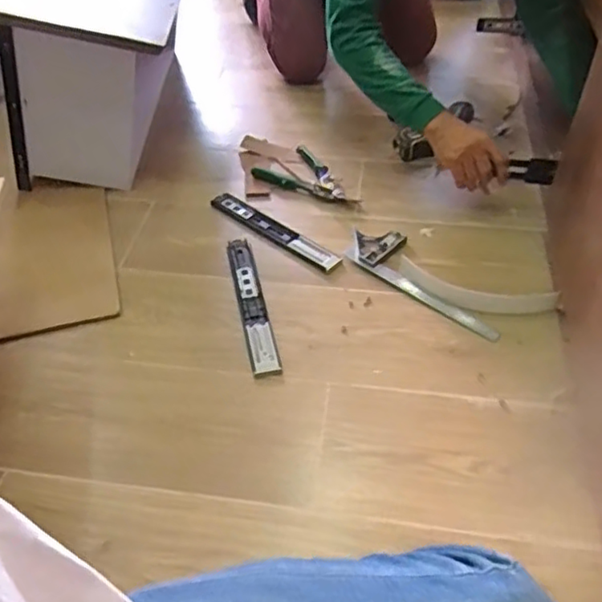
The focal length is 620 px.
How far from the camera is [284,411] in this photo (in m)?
0.867

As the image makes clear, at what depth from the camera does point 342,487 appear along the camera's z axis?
0.791 m

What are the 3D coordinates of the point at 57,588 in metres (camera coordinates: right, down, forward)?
(-0.077, 0.091, 0.195)

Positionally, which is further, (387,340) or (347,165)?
(347,165)

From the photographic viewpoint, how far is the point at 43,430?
85.0 cm

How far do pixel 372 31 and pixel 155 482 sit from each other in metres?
0.894

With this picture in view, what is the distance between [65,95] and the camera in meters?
1.128

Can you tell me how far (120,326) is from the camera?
99.6 cm

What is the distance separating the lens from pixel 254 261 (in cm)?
109.8

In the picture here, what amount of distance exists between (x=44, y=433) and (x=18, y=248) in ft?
1.479

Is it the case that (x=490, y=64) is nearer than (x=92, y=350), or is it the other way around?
(x=92, y=350)

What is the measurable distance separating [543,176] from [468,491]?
626 millimetres

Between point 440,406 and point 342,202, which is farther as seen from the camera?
point 342,202

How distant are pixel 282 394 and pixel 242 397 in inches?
2.28

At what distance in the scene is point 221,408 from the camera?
34.02 inches

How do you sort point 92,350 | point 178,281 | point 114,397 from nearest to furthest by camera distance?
point 114,397 < point 92,350 < point 178,281

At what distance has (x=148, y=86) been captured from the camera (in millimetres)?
1633

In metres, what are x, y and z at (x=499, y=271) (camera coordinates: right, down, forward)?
(0.342, -0.050, 1.068)

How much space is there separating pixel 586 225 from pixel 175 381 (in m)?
0.625

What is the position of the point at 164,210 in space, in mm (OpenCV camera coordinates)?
(-270, -178, 1224)

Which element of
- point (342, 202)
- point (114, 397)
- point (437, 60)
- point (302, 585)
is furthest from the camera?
point (437, 60)

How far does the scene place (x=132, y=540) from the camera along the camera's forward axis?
74.2 cm

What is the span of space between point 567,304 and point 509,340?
0.109 m
